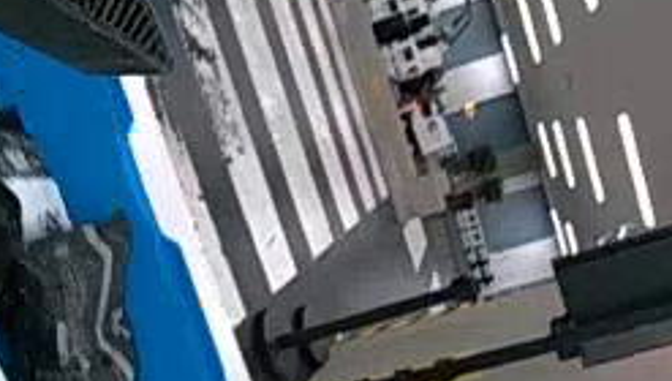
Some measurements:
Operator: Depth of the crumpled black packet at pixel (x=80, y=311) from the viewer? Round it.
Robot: Approximately 0.33 m.
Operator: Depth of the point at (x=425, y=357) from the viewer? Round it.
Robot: Approximately 2.56 m.
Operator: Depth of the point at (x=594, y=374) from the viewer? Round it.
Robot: Approximately 2.26 m.
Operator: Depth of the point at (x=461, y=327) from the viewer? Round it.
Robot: Approximately 2.80 m.
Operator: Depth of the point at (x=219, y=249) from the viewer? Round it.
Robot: Approximately 2.33 m.
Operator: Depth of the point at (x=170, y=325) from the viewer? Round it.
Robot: Approximately 0.39 m.
